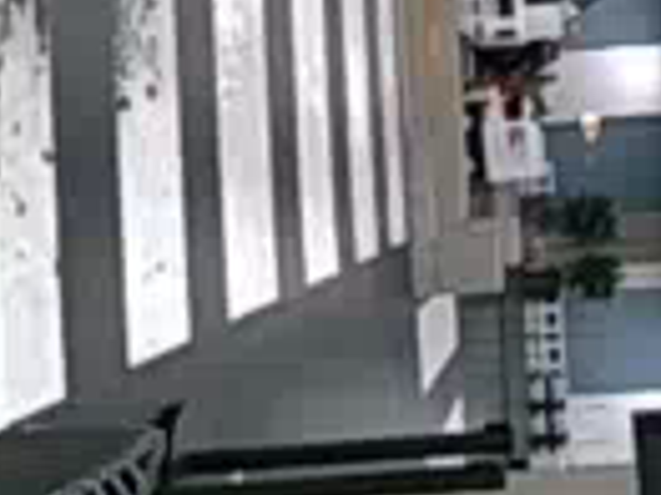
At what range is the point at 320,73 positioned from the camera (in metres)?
4.602

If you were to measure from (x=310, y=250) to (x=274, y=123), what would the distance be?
59.0 cm

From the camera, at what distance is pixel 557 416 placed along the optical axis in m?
10.199

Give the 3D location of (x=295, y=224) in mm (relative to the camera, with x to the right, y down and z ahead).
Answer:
(-110, -88, 4102)

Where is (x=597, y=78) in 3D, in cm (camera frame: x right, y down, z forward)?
(257.1, -161.9, 1024.6)

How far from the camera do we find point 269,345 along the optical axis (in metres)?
3.710

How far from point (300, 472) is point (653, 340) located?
793.8 centimetres

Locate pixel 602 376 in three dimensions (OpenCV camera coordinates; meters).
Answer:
(2.593, 1.240, 10.330)

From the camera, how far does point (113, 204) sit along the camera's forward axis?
2.632 meters

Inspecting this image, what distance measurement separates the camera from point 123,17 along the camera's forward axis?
8.978ft

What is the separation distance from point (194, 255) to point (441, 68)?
4.141 m

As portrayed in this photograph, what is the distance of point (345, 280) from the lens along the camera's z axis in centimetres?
479.1

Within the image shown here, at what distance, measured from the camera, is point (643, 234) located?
10227 millimetres

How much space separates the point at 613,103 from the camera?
33.555 feet

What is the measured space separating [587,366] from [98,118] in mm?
8453

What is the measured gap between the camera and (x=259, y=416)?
3.561 m
